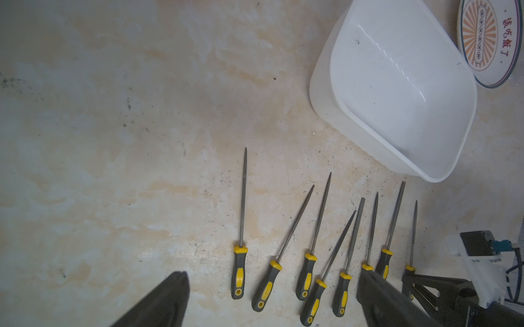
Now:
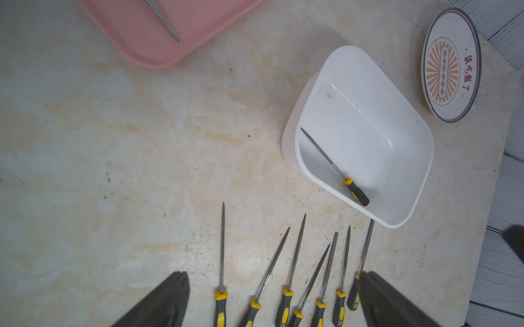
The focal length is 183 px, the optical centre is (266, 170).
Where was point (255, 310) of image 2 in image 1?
[276, 270]
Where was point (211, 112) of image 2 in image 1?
[237, 48]
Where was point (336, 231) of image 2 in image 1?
[363, 197]
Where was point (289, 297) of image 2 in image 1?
[312, 262]
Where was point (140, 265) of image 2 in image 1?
[158, 205]
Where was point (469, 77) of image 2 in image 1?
[508, 42]
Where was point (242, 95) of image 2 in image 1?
[268, 34]
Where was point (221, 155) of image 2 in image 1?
[245, 95]
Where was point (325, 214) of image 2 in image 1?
[352, 176]
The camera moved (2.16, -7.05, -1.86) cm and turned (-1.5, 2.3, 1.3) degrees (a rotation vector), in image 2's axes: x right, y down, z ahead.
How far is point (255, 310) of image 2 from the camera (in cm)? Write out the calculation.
In image 1: (276, 270)
Lens distortion: small, but non-square pixels can throw off triangulation
Estimated depth ≈ 26.1 cm
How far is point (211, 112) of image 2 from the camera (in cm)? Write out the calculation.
In image 1: (237, 48)
Lens distortion: small, but non-square pixels can throw off triangulation
Estimated depth ≈ 22.6 cm
